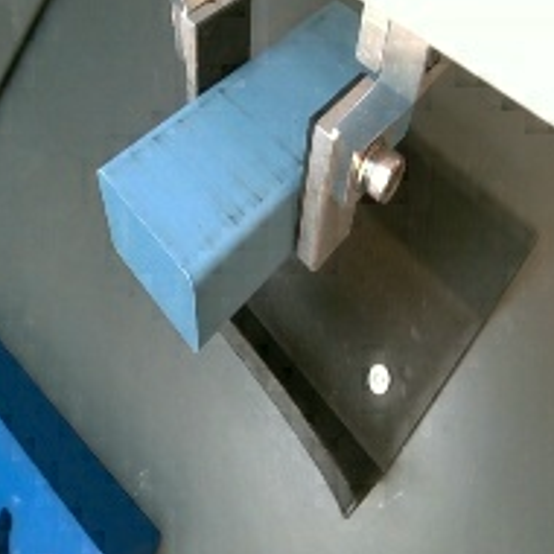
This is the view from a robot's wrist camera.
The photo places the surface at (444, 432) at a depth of 22 centimeters.
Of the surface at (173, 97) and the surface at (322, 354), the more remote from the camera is the surface at (173, 97).
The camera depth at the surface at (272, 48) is 16 centimeters.
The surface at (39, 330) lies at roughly 32 centimeters from the camera.
